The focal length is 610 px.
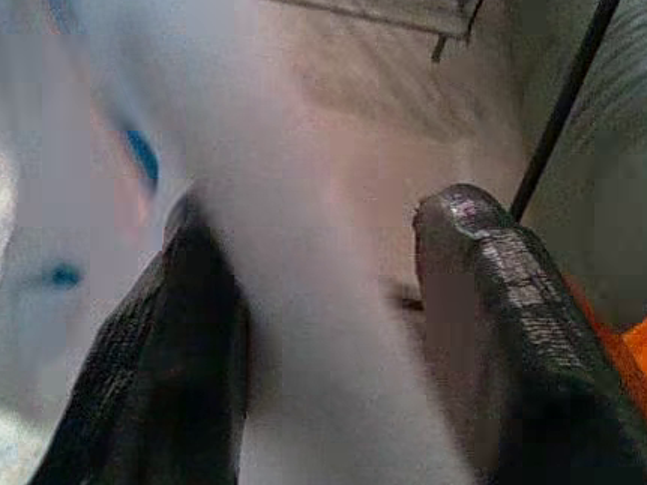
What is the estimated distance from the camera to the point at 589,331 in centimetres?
6.5

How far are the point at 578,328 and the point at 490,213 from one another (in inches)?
0.89

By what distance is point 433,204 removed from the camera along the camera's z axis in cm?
9.1

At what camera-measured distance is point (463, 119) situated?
44.53 inches

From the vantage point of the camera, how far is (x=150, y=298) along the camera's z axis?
0.064 meters

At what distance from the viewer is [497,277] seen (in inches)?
2.78

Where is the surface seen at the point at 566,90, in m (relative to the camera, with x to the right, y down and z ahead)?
(0.280, -0.177, 0.718)

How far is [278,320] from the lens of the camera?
7.1 centimetres

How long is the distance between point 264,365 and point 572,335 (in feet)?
0.108

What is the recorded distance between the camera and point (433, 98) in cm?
114.5

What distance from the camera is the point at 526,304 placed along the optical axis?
6.7 cm

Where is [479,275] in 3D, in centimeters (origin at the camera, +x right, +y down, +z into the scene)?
(1.8, 0.4, 7.2)

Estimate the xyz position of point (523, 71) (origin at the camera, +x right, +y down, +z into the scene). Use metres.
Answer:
(0.321, -0.278, 0.994)

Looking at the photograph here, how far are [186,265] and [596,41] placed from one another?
728 millimetres

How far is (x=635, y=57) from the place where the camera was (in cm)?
69.0
